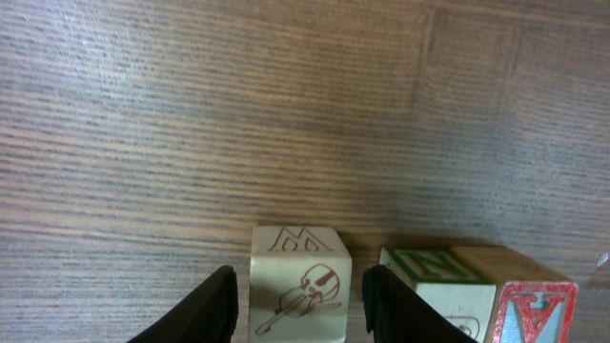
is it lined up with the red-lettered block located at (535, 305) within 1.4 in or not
nope

